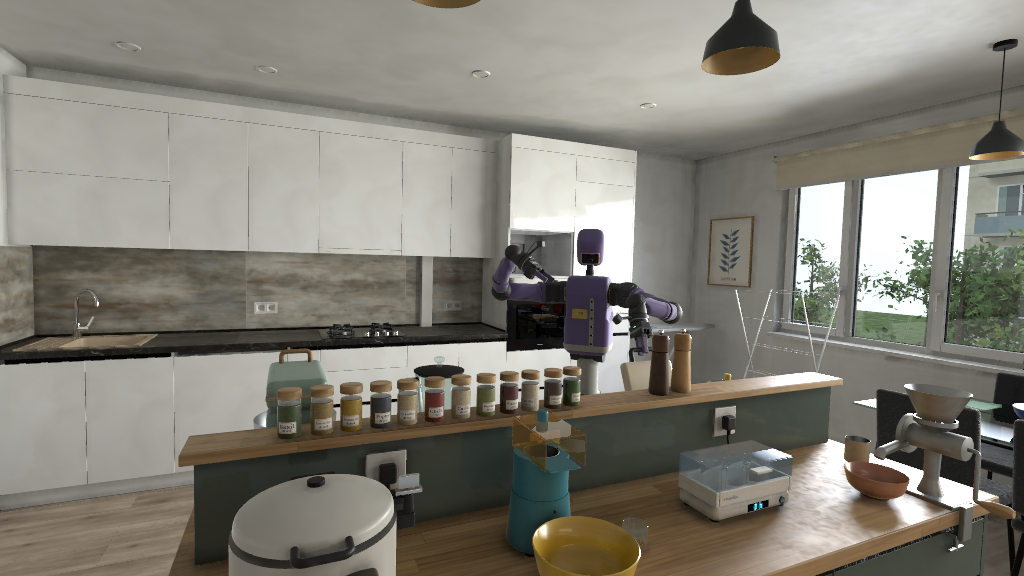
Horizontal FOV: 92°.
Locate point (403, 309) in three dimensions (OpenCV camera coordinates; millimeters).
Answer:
(-920, 182, 4239)

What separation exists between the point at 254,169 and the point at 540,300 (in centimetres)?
246.0

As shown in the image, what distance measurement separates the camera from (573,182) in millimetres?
4193

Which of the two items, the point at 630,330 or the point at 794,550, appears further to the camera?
the point at 630,330

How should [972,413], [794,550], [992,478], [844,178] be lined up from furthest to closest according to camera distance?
[844,178] > [992,478] > [972,413] > [794,550]

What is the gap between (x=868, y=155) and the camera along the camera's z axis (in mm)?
3850

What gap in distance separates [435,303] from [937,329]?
3750 mm

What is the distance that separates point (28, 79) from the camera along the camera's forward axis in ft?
9.673

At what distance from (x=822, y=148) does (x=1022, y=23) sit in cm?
184.6

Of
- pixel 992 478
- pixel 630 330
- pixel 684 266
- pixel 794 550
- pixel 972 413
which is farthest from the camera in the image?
pixel 684 266

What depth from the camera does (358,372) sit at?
356.0 centimetres

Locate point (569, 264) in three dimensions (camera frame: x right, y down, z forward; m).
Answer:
(0.490, -0.200, 4.266)

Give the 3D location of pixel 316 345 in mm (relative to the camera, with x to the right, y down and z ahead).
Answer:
(-1335, 393, 3415)

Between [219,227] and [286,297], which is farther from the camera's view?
[286,297]

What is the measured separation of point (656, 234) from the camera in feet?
17.439

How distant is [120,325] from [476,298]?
2.606m

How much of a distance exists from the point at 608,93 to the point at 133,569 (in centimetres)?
374.1

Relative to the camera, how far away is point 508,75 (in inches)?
122.99

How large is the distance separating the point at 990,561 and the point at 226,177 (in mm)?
4975

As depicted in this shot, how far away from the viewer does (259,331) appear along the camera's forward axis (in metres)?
3.760

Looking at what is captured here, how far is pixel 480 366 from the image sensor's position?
394.5cm

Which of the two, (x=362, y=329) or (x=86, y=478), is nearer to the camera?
(x=86, y=478)

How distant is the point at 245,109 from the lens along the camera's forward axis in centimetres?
341.7
